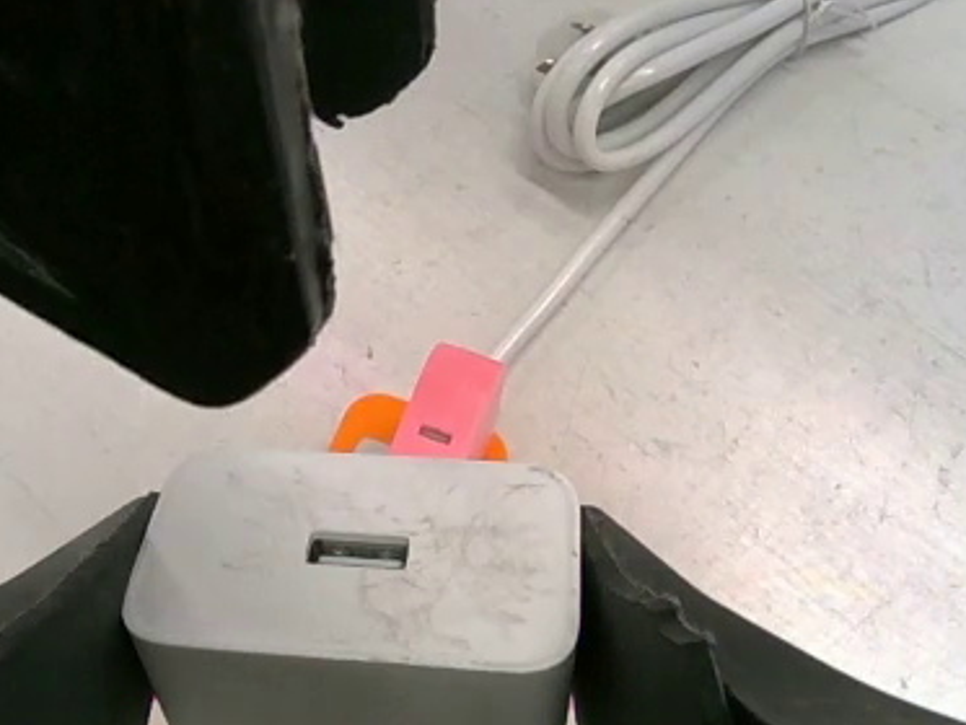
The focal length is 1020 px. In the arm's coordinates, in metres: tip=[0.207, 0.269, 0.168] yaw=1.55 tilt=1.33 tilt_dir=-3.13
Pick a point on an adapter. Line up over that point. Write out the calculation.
Adapter: pixel (353, 622)
Going straight down, the gripper lands at: (366, 529)
Error right in the image ≈ 0.004 m
Error up in the image ≈ -0.021 m
Image right, in the arm's axes = (cos(yaw), sin(yaw)) = (cos(1.55), sin(1.55)) = (0.021, 1.000)
Image up, in the arm's axes = (-sin(yaw), cos(yaw)) = (-1.000, 0.021)
Move = error right × image right + error up × image up = 0.004 × (0.021, 1.000) + (-0.021) × (-1.000, 0.021) = (0.021, 0.004) m
New position = tip + move = (0.207, 0.269) + (0.021, 0.004) = (0.228, 0.273) m
Distance to move = √(0.021² + 0.004²) = 0.021 m
Lined up to begin with (within 0.02 m)? 0.021 ≥ 0.02, so no
